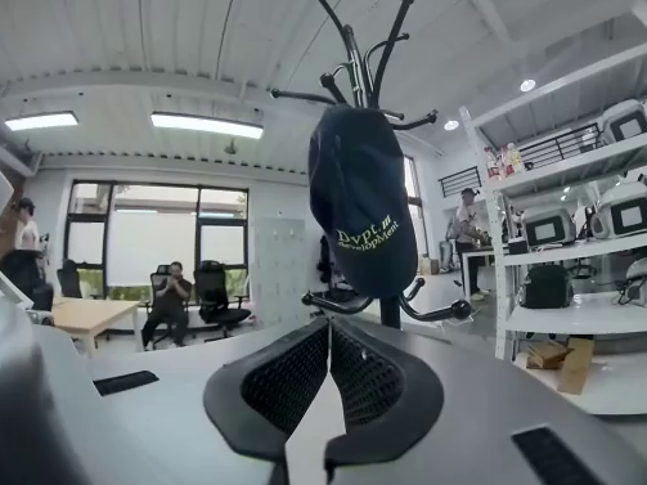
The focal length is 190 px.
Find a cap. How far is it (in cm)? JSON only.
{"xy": [359, 202], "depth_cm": 20.6}
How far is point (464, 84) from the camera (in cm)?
159.9
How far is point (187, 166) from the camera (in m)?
2.816
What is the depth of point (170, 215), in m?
2.876
